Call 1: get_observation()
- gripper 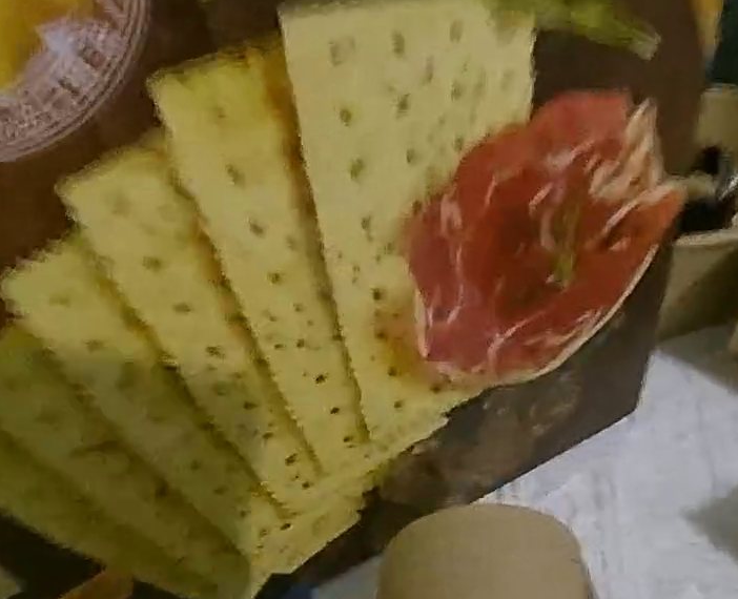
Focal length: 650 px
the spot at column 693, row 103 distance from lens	148 mm
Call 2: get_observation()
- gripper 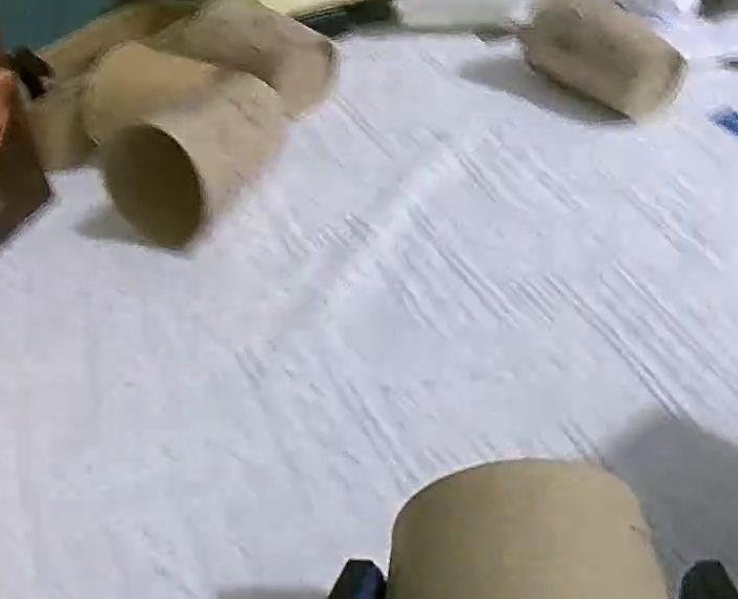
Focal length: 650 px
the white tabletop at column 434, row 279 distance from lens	293 mm
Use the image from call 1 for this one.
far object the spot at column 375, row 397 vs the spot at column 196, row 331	The spot at column 375, row 397
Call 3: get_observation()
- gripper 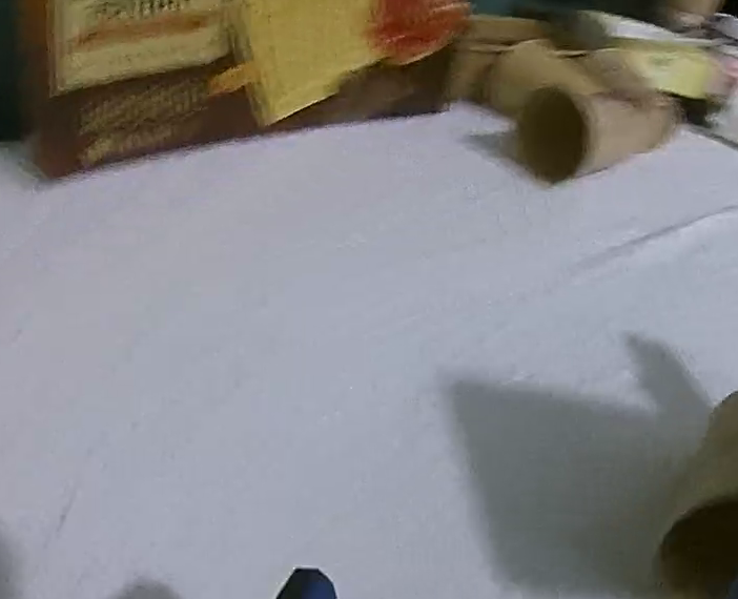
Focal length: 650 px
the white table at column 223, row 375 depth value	278 mm
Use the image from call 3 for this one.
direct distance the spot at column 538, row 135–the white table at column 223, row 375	301 mm
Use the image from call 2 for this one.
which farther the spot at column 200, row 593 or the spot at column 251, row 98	The spot at column 251, row 98
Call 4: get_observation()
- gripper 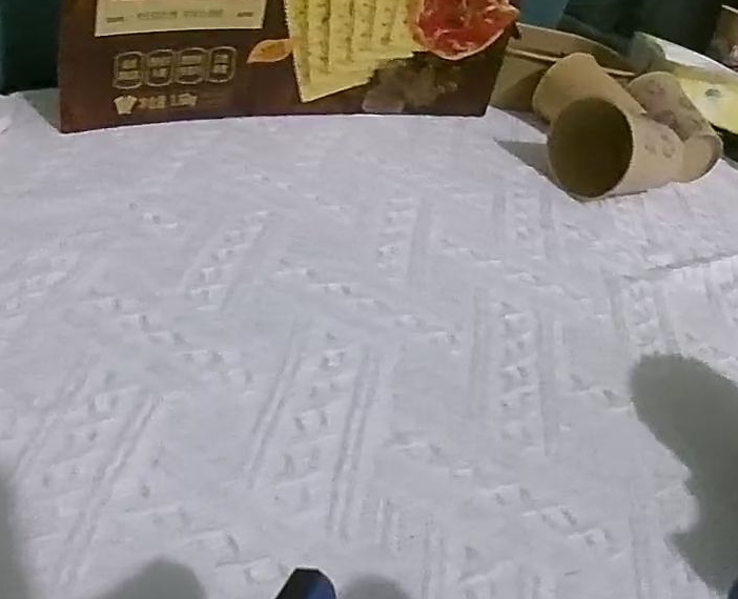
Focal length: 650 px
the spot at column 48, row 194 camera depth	337 mm
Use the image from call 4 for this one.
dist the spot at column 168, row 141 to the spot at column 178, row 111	35 mm
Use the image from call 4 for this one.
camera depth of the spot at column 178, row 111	427 mm
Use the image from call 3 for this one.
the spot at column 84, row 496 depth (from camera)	222 mm
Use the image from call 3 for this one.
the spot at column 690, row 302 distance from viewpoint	355 mm
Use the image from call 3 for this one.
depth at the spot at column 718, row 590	201 mm
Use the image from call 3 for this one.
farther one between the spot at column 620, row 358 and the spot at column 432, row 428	The spot at column 620, row 358
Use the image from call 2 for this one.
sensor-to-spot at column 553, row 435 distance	227 mm
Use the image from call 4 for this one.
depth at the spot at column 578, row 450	245 mm
